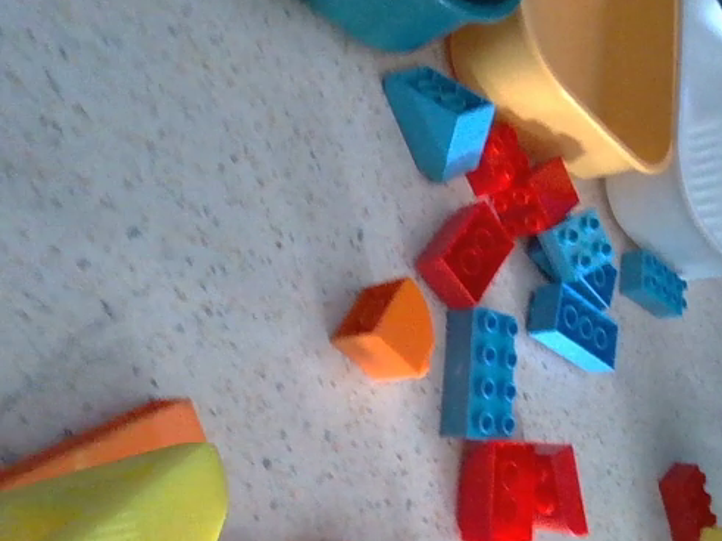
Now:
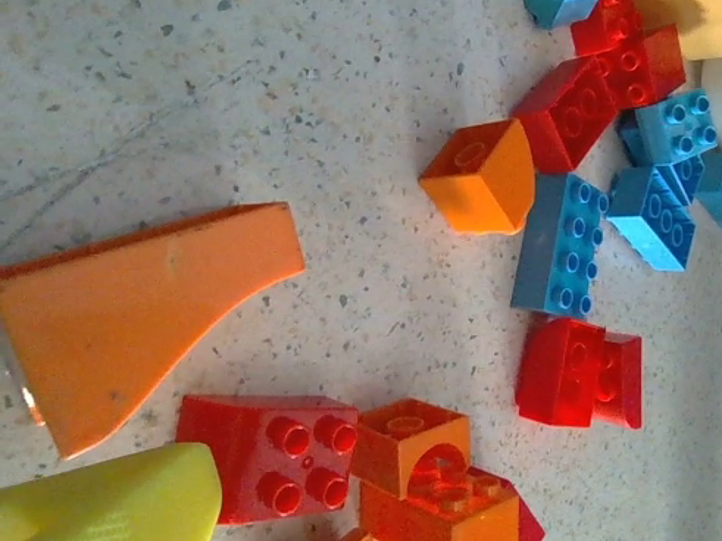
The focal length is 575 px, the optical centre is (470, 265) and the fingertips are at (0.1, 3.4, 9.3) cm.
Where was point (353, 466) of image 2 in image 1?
out of view
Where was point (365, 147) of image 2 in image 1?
[275, 322]
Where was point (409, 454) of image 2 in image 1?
out of view
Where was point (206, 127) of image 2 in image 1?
[123, 336]
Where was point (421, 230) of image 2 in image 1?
[338, 384]
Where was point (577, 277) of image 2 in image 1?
[496, 400]
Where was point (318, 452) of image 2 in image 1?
out of view
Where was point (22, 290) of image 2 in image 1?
out of view
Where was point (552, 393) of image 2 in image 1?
[486, 516]
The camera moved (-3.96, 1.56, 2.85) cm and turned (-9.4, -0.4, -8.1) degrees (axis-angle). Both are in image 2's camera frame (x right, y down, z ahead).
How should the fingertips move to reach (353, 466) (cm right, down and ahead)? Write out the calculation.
Match in image 1: out of view, so can't triangulate
Estimated depth ≈ 19.5 cm
Right of the camera = (x - centre x) * depth / focal length = (353 - 470) * 19.5 / 575 = -4.0 cm
Down from the camera = (y - centre y) * depth / focal length = (466 - 265) * 19.5 / 575 = 6.8 cm
Offset = (right, down, depth) - fingertips = (-4.0, 6.8, 19.5) - (0.1, 3.4, 9.3) = (-4.1, 3.4, 10.2) cm
If I closed now, would that point be between the fingertips? no
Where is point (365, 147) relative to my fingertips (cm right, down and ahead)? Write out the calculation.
Match in image 1: (275, 322)
Lens distortion: small
Without the rotation = (275, 322) rotated by (9.4, 0.4, 8.1) degrees = (280, 200)
Parallax in x = 280 - 365 = -85 px
Pixels from centre = 280 - 470 = -190 px
Depth = (focal length * move right - pixels from centre * move ahead) / parallax = (575 * (-3.96) - (-190) * 2.85) / (-85) = (-2277 - (-541.5)) / (-85) = -1735.5 / (-85) = 20.4 cm
Right of the camera = (x - centre x) * depth / focal length = (365 - 470) * 20.4 / 575 = -3.7 cm
Down from the camera = (y - centre y) * depth / focal length = (147 - 265) * 20.4 / 575 = -4.2 cm
Offset = (right, down, depth) - fingertips = (-3.7, -4.2, 20.4) - (0.1, 3.4, 9.3) = (-3.8, -7.6, 11.1) cm
If I closed now, would that point be between the fingertips? no
